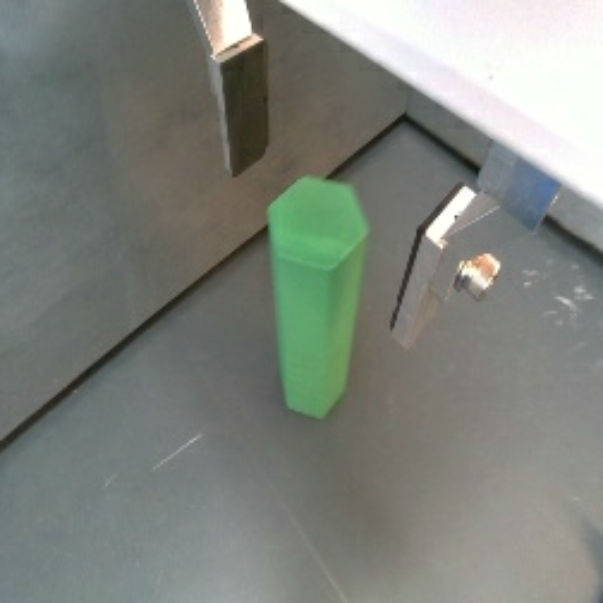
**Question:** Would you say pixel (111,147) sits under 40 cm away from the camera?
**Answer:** Yes.

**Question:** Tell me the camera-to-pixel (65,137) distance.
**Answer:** 21.4 cm.

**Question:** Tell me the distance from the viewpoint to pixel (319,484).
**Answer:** 20.2 cm.

